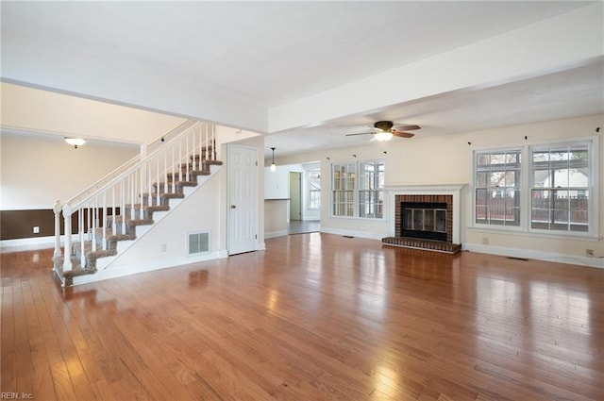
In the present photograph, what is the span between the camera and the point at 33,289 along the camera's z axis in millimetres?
3674

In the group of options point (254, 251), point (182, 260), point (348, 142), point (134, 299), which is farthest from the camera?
point (348, 142)

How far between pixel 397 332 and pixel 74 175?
853cm

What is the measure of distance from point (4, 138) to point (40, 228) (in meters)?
2.20

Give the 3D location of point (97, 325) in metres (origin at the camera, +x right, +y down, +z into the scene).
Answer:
(-1.91, 1.17, 2.68)

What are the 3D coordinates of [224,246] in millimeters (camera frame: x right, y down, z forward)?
(-1516, 900, 5578)

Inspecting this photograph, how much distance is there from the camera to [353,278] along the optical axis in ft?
13.7

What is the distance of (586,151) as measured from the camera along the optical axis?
505cm

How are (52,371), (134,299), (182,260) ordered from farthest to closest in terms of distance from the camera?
1. (182,260)
2. (134,299)
3. (52,371)

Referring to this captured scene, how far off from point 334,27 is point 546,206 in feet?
18.1

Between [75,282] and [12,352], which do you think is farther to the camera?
[75,282]

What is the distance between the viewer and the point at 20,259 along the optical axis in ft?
17.3

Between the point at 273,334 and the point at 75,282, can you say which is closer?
the point at 273,334

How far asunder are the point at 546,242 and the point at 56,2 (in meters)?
7.51

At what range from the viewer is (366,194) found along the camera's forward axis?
812 centimetres

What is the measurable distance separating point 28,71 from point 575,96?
6.44m

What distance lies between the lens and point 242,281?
404cm

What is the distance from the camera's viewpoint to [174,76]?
3.43 m

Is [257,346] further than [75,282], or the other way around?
[75,282]

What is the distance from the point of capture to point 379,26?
7.93ft

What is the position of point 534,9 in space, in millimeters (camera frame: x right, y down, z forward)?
(1792, -1469, 2207)

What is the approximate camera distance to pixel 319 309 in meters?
3.08

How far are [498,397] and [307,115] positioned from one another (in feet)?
11.7
